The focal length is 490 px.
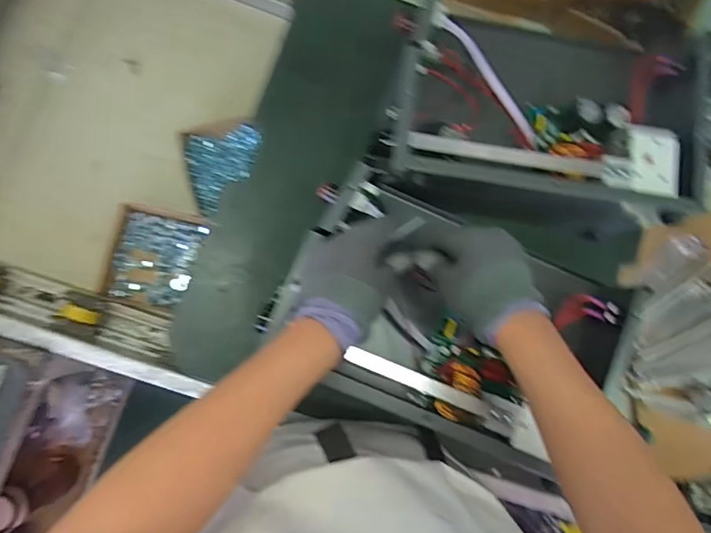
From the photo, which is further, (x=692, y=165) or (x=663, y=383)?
(x=663, y=383)

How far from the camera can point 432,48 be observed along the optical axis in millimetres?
530

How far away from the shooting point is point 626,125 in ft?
1.813

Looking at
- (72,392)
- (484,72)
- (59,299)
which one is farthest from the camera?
(72,392)

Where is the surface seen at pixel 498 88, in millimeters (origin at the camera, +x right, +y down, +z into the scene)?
(160, -199, 533)

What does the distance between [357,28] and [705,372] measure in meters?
0.805

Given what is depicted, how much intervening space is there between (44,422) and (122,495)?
0.770 m

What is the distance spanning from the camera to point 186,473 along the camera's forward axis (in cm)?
33.6

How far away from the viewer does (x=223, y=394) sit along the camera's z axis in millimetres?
363

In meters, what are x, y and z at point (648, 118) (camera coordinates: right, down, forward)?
(0.392, -0.198, 0.642)

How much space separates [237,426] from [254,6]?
0.640 meters

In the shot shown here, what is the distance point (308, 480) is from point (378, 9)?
566 millimetres

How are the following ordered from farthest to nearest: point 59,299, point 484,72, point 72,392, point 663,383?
point 72,392, point 663,383, point 59,299, point 484,72

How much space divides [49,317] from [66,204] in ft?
0.566

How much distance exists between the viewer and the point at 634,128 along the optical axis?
0.554 metres

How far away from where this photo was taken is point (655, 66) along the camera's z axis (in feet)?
1.837

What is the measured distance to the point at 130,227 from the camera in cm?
70.6

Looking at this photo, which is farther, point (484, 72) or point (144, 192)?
point (144, 192)

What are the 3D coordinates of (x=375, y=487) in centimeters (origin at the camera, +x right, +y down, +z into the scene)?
(1.4, 15.3, 34.7)

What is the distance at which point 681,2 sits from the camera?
0.718 meters

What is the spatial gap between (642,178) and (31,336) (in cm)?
75.7

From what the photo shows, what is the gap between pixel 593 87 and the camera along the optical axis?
1.872ft

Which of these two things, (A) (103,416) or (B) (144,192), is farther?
(A) (103,416)
